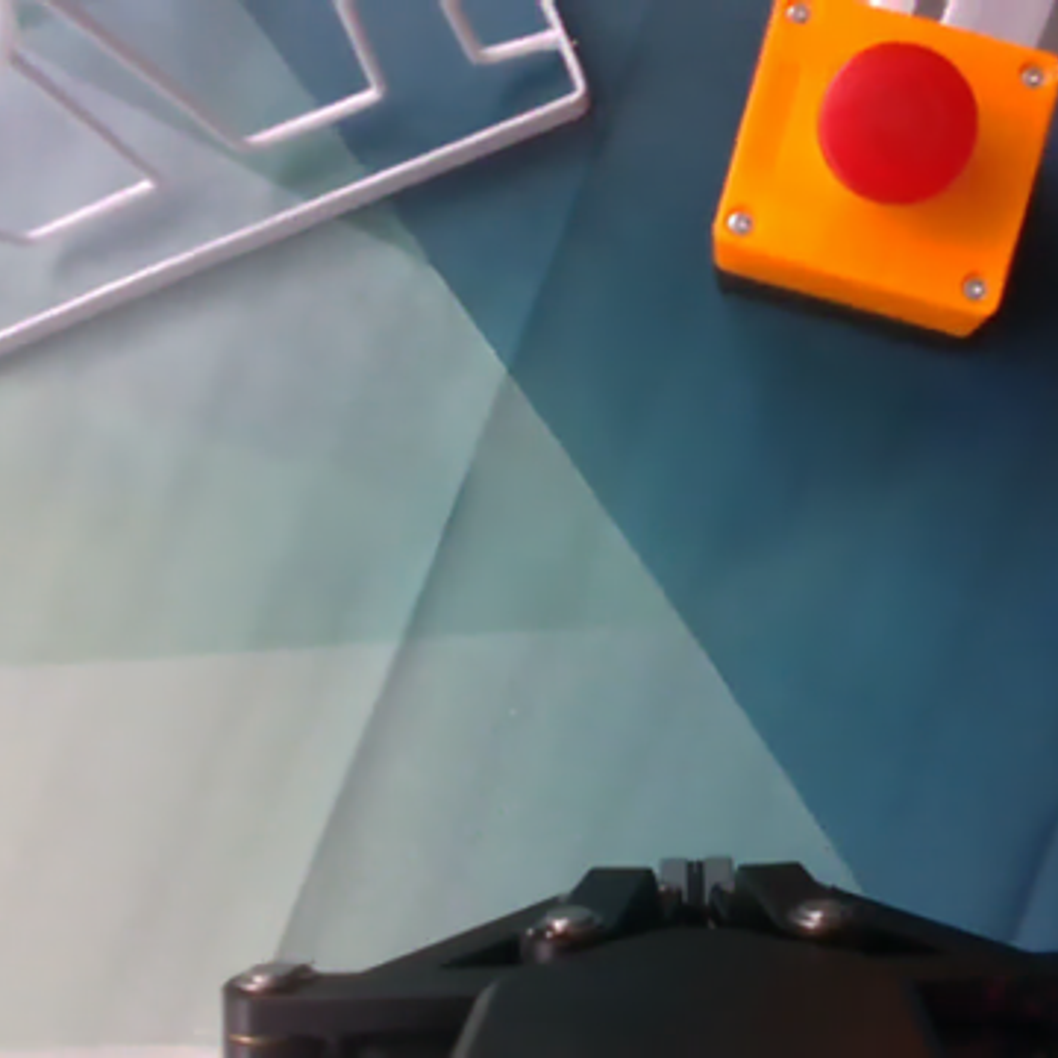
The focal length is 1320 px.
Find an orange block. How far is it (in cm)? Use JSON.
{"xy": [859, 142], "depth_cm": 33.1}
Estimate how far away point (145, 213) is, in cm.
41.4
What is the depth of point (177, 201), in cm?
41.5
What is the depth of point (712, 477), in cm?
41.3
